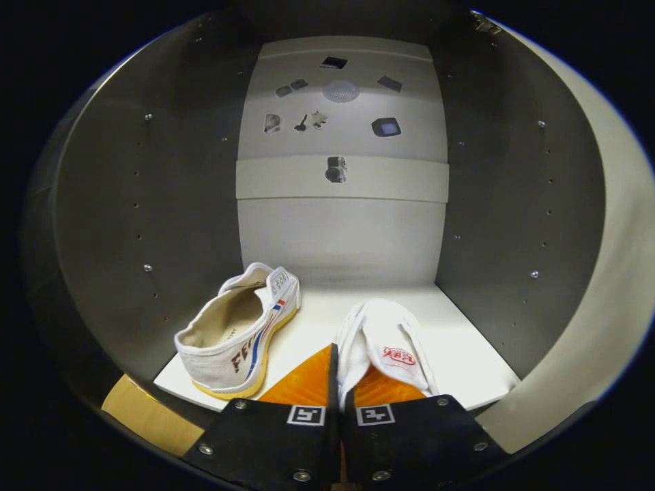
Report the depth value at point (432, 355).
A. 11 centimeters
B. 18 centimeters
B. 18 centimeters

Report the depth value at point (289, 378).
A. 5 centimeters
B. 17 centimeters
C. 9 centimeters
C. 9 centimeters

Report the depth value at point (320, 260).
A. 11 centimeters
B. 6 centimeters
C. 35 centimeters
D. 19 centimeters
C. 35 centimeters

